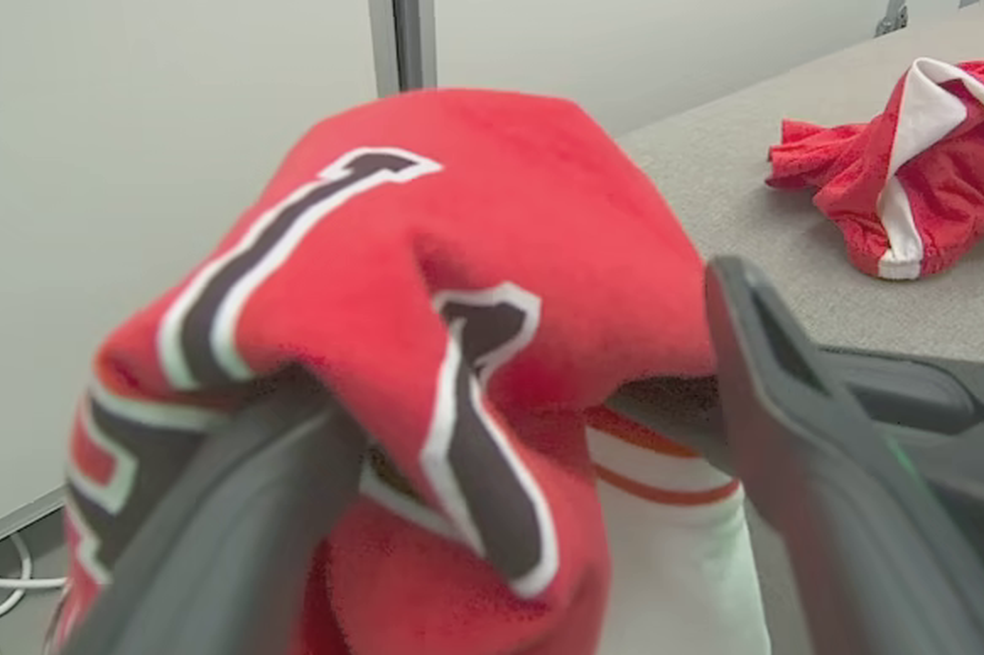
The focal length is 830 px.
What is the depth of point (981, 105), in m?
0.449
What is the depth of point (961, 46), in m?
0.900
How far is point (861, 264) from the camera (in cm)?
49.7
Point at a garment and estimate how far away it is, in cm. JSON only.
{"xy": [983, 151], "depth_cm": 46.0}
